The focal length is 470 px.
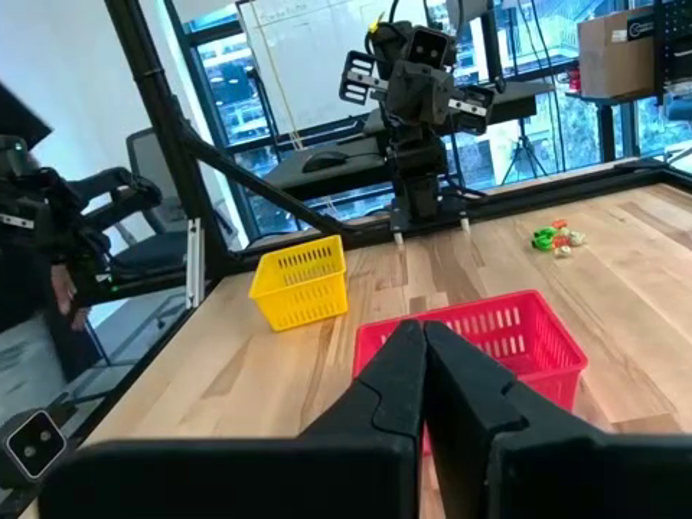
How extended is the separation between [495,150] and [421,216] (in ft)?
9.03

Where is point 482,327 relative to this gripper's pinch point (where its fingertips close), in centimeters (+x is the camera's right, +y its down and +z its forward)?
(9.4, 3.8, 27.1)

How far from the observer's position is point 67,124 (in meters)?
2.95

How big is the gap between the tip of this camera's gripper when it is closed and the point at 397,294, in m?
0.46

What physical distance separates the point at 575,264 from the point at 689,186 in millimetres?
269

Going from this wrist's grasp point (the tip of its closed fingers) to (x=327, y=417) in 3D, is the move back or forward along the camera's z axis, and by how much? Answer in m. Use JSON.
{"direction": "back", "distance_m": 0.044}

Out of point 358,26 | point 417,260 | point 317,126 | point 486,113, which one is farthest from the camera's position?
point 317,126

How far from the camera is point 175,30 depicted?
3.54 m

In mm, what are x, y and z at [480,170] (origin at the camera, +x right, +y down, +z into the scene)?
(973, -638, 3287)

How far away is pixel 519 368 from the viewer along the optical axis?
0.37m

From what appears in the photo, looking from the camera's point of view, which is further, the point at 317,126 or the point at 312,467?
the point at 317,126

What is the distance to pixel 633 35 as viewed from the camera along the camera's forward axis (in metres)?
1.95

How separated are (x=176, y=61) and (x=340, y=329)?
3.57 m

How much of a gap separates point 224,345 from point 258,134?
11.057 ft

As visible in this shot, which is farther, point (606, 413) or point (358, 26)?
point (358, 26)

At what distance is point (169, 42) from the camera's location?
3.47 metres

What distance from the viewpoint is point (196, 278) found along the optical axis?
734 mm

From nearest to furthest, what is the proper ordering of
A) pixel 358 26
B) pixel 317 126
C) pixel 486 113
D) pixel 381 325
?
pixel 381 325 → pixel 486 113 → pixel 358 26 → pixel 317 126

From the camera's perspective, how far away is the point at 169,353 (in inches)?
22.76

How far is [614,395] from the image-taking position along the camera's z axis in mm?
314

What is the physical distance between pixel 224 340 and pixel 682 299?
1.593 ft

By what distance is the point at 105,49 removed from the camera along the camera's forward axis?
3.27 meters

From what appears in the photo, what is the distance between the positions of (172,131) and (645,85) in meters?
2.15

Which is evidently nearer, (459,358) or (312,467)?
(312,467)

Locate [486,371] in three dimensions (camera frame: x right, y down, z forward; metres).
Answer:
(0.023, 0.019, 0.076)

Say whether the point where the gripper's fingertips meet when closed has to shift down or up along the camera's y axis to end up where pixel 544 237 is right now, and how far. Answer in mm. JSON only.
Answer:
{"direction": "up", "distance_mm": 47}

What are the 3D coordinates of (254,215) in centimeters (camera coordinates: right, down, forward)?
(-74.8, -36.4, 392.8)
